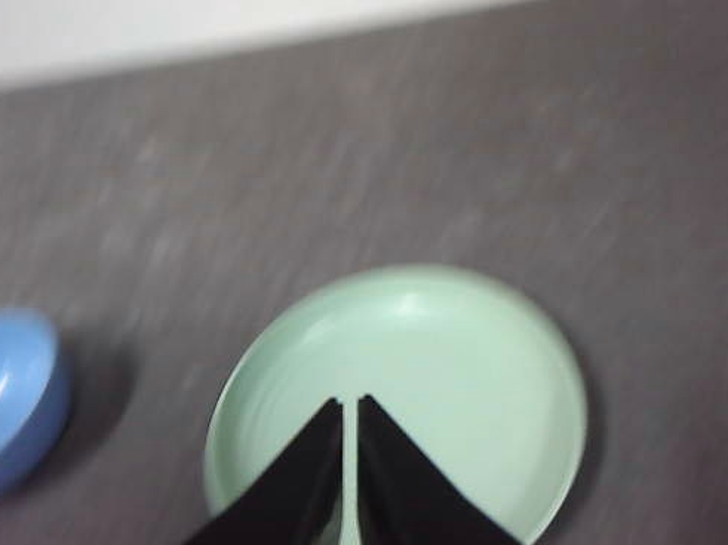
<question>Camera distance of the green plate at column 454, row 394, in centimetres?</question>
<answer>That's 37.8 cm.</answer>
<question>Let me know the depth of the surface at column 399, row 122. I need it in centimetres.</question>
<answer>Around 57.9 cm.</answer>
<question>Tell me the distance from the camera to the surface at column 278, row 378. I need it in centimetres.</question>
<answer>41.1 cm from the camera.</answer>
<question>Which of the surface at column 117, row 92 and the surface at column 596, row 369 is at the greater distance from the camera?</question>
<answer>The surface at column 117, row 92 is deeper.</answer>
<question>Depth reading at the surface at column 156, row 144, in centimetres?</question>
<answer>Depth: 67.2 cm.</answer>
